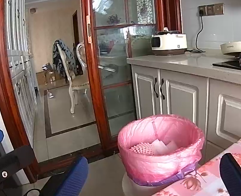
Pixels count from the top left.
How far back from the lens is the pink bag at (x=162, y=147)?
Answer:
~544 millimetres.
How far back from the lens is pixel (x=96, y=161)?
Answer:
~1533 millimetres.
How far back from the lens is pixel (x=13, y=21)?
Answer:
~1859 millimetres.
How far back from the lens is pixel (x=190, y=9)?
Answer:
~1406 millimetres.
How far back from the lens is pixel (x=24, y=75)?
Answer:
~2479 millimetres.
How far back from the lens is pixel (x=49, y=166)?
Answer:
~1540 millimetres.
